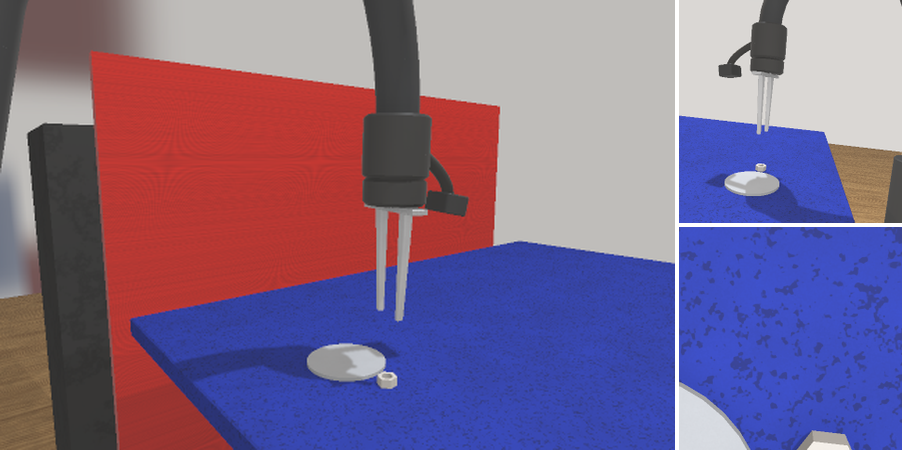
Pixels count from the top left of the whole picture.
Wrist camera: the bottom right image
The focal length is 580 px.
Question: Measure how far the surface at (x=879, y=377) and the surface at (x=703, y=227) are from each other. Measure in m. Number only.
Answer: 0.075

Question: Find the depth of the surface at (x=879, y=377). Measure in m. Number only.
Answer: 0.193

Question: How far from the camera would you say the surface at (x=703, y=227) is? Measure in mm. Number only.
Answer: 183

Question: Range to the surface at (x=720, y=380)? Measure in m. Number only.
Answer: 0.193

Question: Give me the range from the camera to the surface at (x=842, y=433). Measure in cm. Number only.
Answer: 19.7

